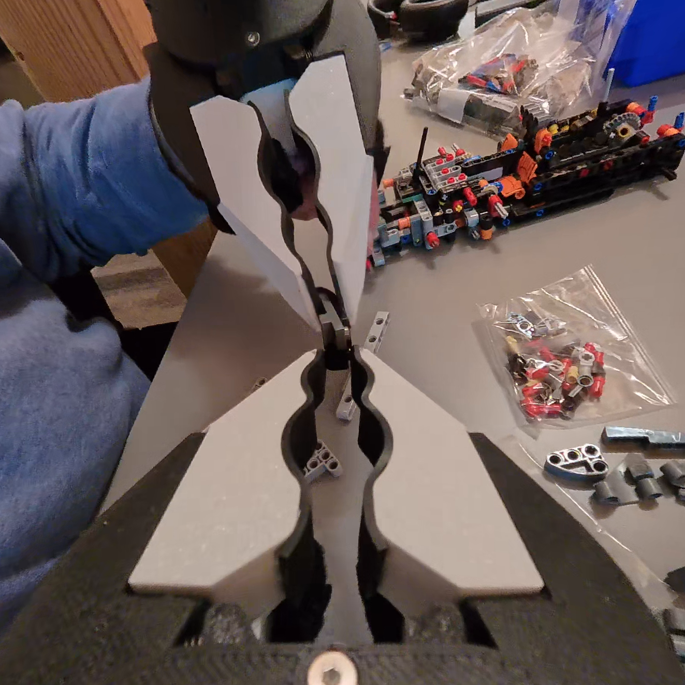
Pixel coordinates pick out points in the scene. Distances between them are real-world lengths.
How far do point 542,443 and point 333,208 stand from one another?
15.0 centimetres

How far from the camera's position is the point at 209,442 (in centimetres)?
8.9

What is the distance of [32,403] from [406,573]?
24.4 centimetres

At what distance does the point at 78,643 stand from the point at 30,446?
0.686 feet

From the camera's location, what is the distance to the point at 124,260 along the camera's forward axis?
84.24 inches

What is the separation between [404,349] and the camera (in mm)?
272

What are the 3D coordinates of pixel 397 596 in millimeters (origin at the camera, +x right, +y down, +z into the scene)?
(10, 45, 68)

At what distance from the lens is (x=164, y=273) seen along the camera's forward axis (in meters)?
1.98

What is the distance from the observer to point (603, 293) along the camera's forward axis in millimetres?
250

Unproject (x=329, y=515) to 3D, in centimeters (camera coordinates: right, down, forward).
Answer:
(-0.6, 9.1, 20.6)

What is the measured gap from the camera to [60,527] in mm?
215

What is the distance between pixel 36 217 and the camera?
1.147 ft

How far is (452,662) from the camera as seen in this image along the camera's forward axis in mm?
47

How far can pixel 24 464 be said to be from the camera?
20.8cm

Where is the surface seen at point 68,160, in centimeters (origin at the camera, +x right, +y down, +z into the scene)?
(-20.5, -13.2, 33.0)

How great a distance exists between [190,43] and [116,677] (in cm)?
20.5

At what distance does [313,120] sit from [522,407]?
6.60 inches
